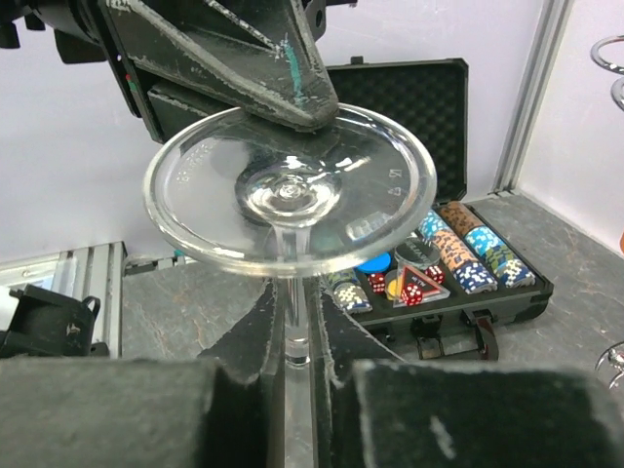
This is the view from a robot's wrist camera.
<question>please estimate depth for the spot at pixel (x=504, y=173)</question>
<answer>The spot at pixel (x=504, y=173) sits about 83.8 cm away.</answer>
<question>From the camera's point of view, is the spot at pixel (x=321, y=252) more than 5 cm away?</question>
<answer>yes</answer>
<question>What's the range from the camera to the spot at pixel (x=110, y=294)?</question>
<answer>Depth: 55.6 cm.</answer>
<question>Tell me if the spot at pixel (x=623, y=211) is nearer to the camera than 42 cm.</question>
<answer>no</answer>
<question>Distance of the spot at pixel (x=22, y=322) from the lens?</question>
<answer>Somewhere near 31.8 cm.</answer>
